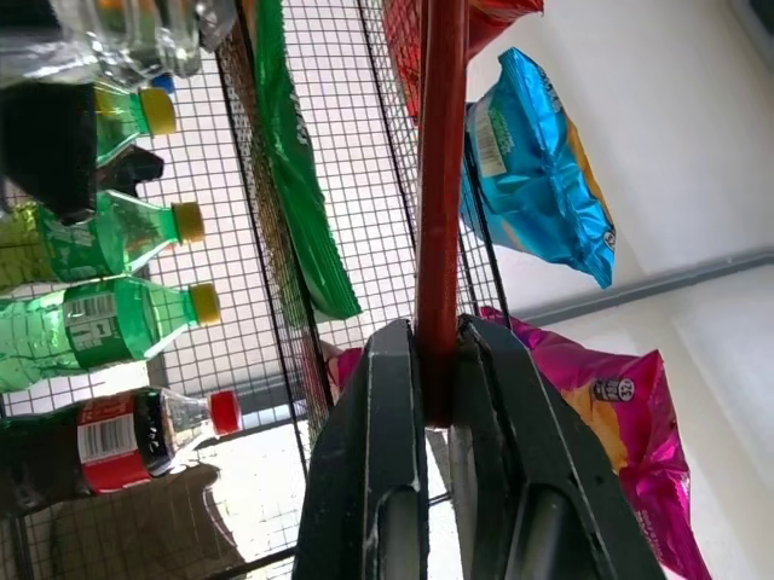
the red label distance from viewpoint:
0.28 m
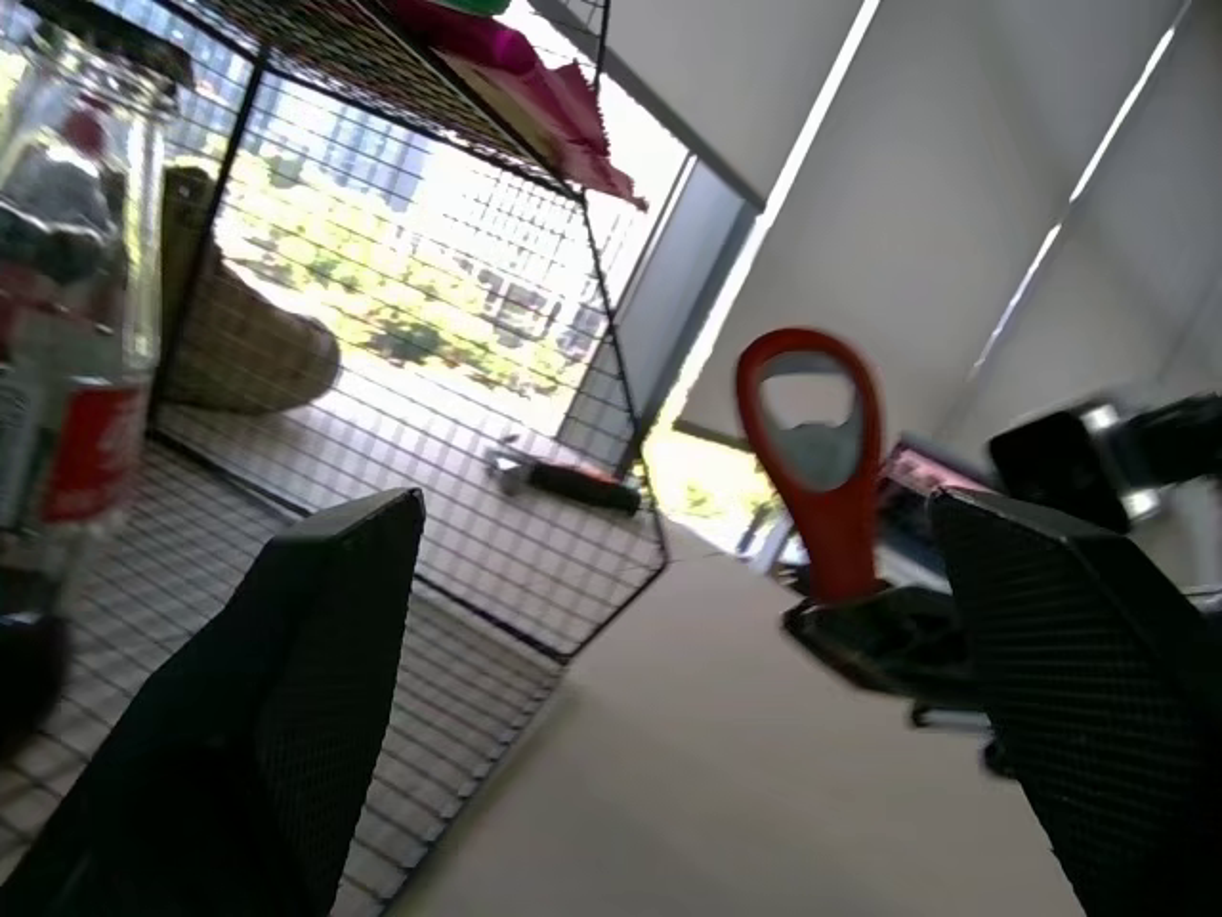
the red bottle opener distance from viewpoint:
0.19 m
